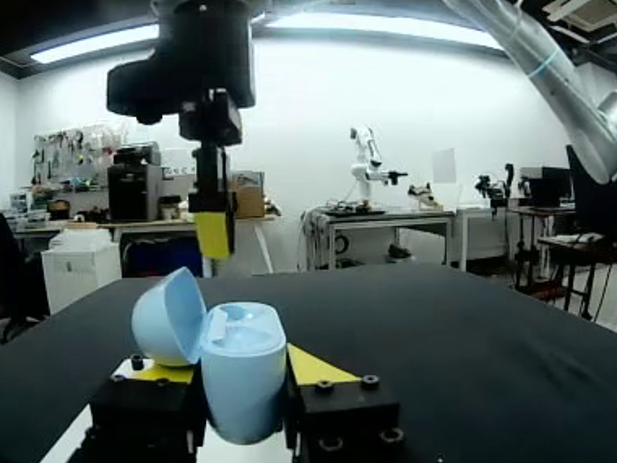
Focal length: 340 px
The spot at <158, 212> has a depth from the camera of 2626 mm.
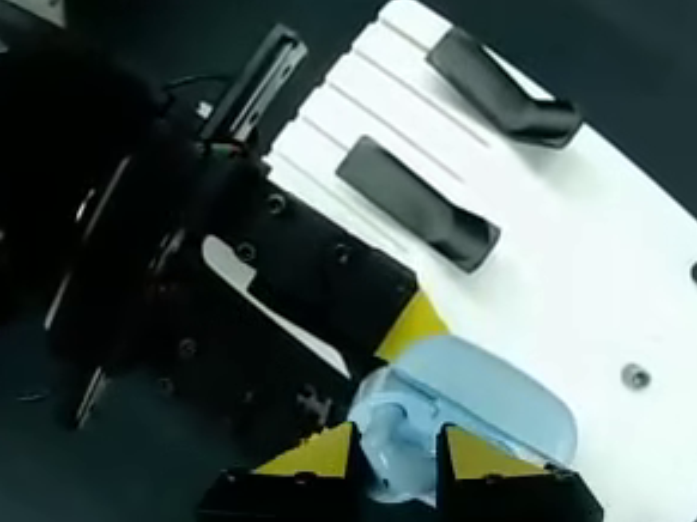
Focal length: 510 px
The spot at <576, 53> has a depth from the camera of 215 mm.
